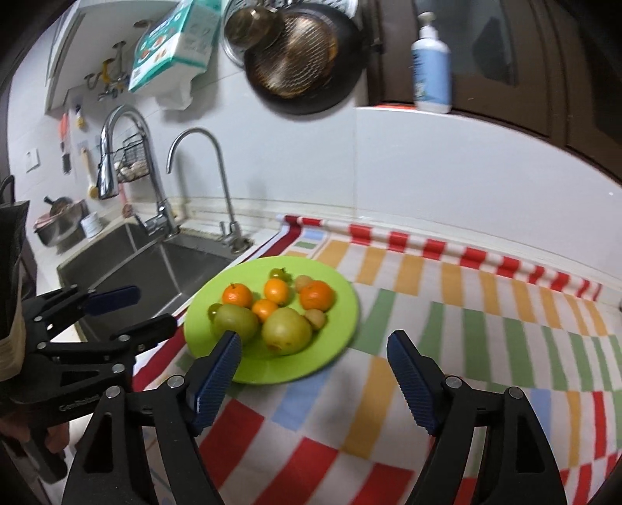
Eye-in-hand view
Guess how far the spot at pixel column 129, row 373 is from the lens. Measure in inches. Roughly is fine. Answer in a sentence.
=> It's roughly 3 inches from the lens.
Which is closer to where the photo was taken from, the spot at pixel column 306, row 331 or the spot at pixel column 330, row 322? Answer in a sentence.
=> Pretty sure it's the spot at pixel column 306, row 331.
Report the depth value at the spot at pixel column 404, row 317. Measure in inches. Roughly is fine. Tell me briefly.
=> Depth: 11 inches.
Can you tell how far the spot at pixel column 422, row 282 is from the camera (inches)? Roughly is fine. Tell me briefly.
=> Roughly 13 inches.
I'm checking: the spot at pixel column 224, row 370 further than 2 inches from the camera? Reply YES or NO.
=> YES
Judge whether the spot at pixel column 471, row 391 lies more than 4.4 inches away from the camera. Reply YES or NO.
=> NO
